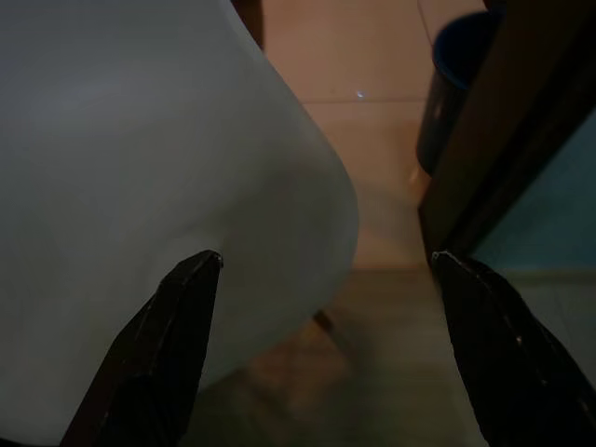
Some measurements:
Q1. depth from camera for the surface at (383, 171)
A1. ~96.5 cm

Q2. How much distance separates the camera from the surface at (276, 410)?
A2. ~79.9 cm

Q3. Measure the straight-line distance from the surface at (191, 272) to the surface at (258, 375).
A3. ~80.3 cm

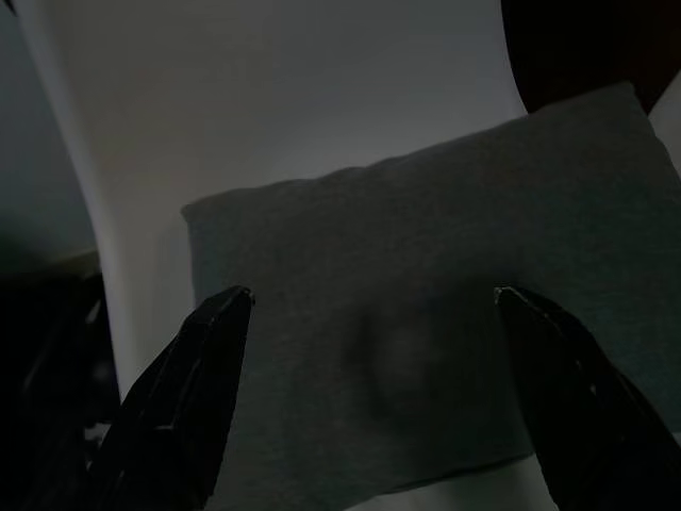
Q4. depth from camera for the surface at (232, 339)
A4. ~9.8 cm

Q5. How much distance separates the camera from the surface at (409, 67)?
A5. ~41.5 cm

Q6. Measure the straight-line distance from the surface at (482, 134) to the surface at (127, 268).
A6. ~32.7 cm

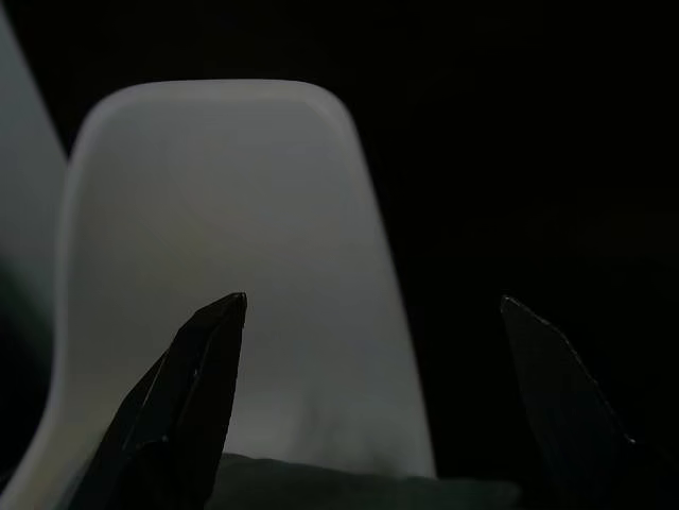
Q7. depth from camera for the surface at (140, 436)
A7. ~6.6 cm

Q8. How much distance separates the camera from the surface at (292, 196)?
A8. ~42.7 cm

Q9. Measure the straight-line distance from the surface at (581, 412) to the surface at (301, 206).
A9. ~36.8 cm

